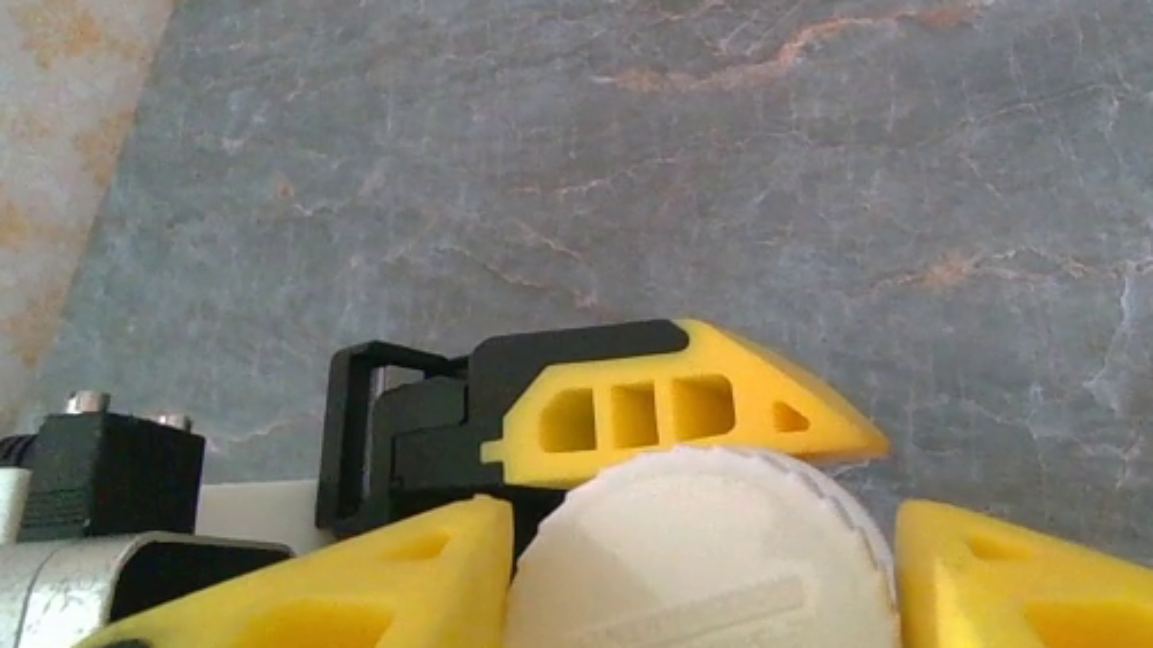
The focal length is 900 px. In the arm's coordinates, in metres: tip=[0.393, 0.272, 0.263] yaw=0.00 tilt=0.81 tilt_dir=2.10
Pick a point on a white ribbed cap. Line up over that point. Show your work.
White ribbed cap: pixel (706, 614)
Going straight down, the gripper lands at: (711, 544)
Error right in the picture: about 0.002 m
Error up in the picture: about -0.005 m
Picture right, in the arm's axes = (cos(yaw), sin(yaw)) = (cos(0.00), sin(0.00)) = (1.000, 0.000)
Picture up, in the arm's axes = (-sin(yaw), cos(yaw)) = (0.000, 1.000)
Move = error right * picture right + error up * picture up = 0.002 * (1.000, 0.000) + (-0.005) * (0.000, 1.000) = (0.002, -0.005) m
New position = tip + move = (0.393, 0.272) + (0.002, -0.005) = (0.395, 0.267) m
Distance to move = sqrt(0.002^2 + (-0.005)^2) = 0.005 m
Lined up already (within 0.02 m)? 0.005 < 0.02, so yes
